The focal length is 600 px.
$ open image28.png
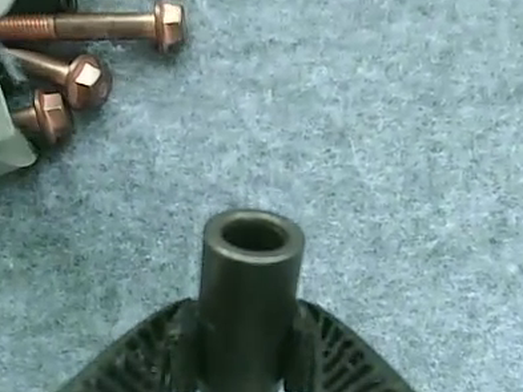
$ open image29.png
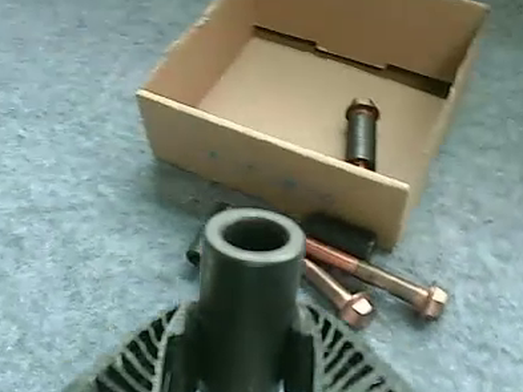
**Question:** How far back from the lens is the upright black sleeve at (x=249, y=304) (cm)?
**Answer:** 11 centimeters

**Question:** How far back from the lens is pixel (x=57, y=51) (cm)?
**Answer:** 43 centimeters

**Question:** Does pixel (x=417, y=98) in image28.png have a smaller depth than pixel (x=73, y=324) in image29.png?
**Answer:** yes

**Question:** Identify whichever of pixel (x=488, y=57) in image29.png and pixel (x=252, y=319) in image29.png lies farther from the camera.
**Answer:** pixel (x=488, y=57) in image29.png

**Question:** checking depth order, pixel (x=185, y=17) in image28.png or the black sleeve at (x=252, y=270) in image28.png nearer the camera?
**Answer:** the black sleeve at (x=252, y=270) in image28.png

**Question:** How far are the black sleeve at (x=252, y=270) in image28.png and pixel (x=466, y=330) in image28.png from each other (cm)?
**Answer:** 14 centimeters

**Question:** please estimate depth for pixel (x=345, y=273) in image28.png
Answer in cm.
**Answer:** 22 centimeters

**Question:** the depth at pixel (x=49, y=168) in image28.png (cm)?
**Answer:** 22 centimeters

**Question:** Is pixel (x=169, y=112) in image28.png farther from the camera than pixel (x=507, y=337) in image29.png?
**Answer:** no

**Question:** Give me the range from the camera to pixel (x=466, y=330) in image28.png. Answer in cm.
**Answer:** 21 centimeters

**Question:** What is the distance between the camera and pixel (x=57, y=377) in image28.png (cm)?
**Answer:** 22 centimeters

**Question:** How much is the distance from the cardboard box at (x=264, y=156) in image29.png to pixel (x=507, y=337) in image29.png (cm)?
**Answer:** 15 centimeters

